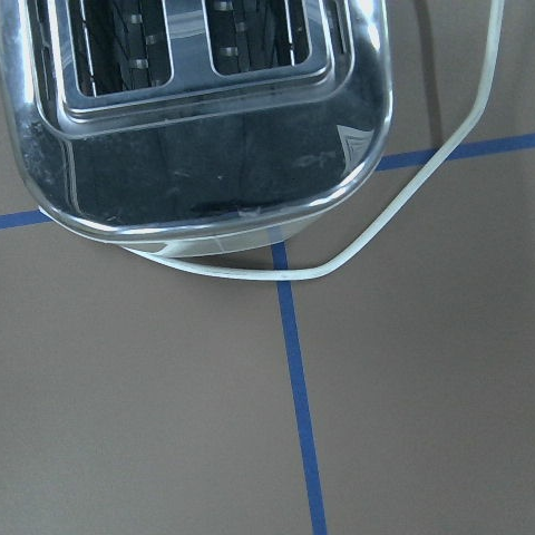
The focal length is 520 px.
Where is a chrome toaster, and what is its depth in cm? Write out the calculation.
Position in the image: (192, 110)
Endpoints: (12, 139), (386, 139)
Span in the image = 386 - 12 = 374 px
Actual span ~ 14.4 cm
Distance from the camera = focal length * actual span / span in the image = 520 * 14.4 / 374 = 20.0 cm
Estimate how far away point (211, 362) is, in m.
0.378
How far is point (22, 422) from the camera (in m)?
0.388
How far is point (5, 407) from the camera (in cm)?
38.9
